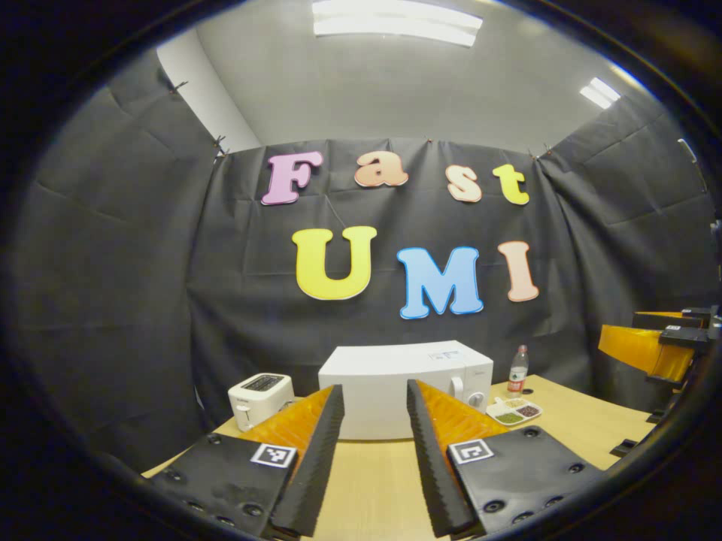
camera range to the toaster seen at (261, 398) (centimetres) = 50.8
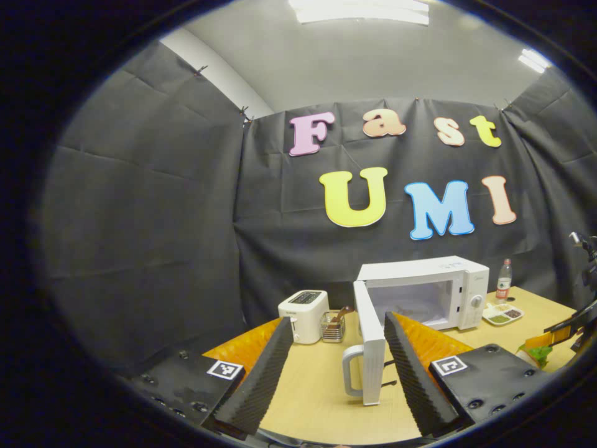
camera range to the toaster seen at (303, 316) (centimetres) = 58.4
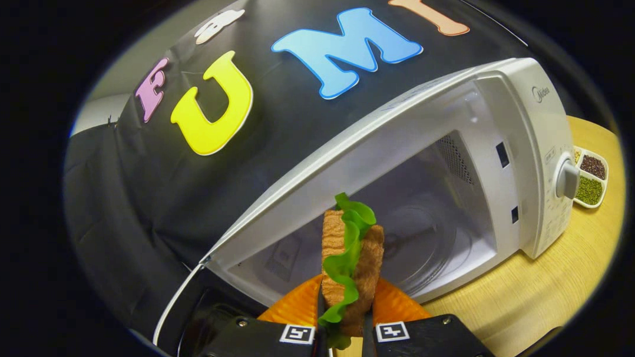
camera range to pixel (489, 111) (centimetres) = 8.2
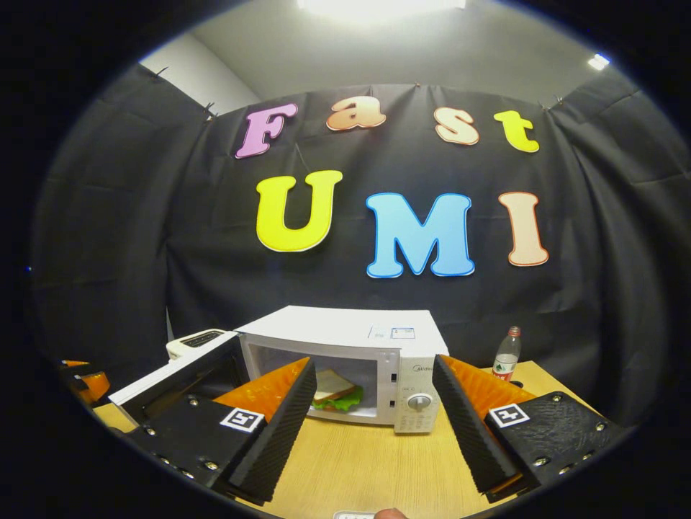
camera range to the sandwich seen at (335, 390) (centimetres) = 43.3
